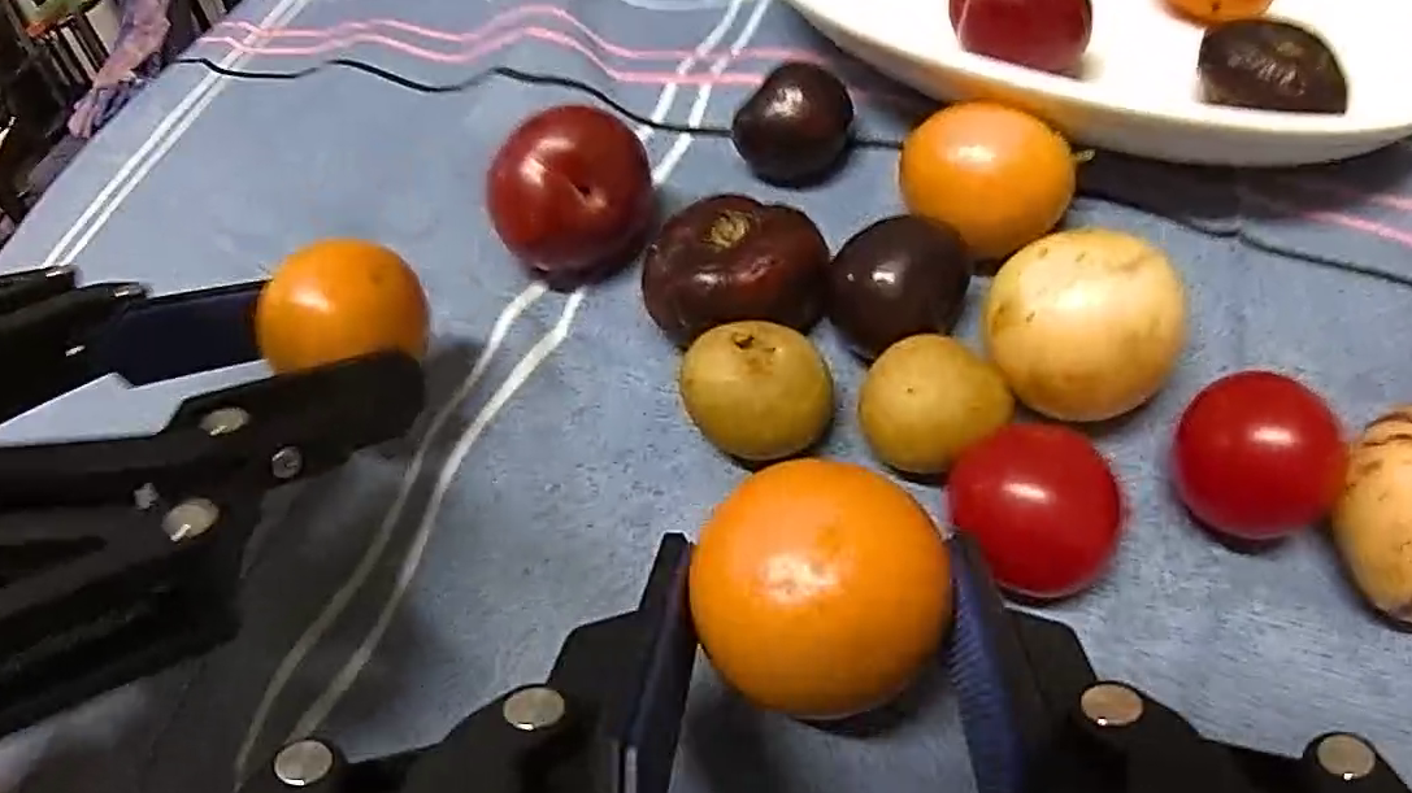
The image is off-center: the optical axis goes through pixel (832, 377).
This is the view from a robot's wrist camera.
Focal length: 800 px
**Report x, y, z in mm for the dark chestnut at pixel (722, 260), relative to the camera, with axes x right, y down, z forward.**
-21, -19, 163

